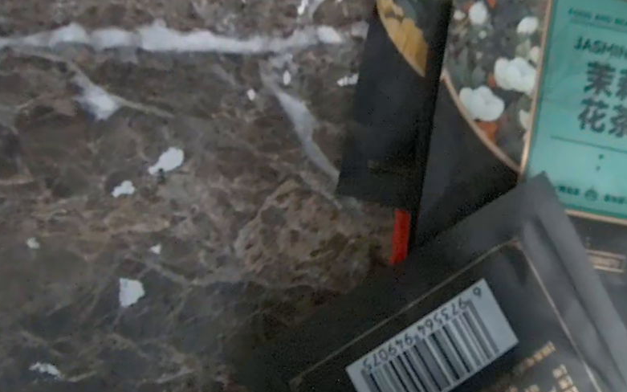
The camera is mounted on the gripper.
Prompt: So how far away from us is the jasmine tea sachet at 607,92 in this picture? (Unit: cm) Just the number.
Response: 11.2

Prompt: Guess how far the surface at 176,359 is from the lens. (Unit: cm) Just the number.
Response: 14.2

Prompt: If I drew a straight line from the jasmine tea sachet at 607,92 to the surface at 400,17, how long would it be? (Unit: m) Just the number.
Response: 0.052

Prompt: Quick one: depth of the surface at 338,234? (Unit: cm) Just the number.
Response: 13.7

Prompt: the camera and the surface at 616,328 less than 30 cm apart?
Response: yes

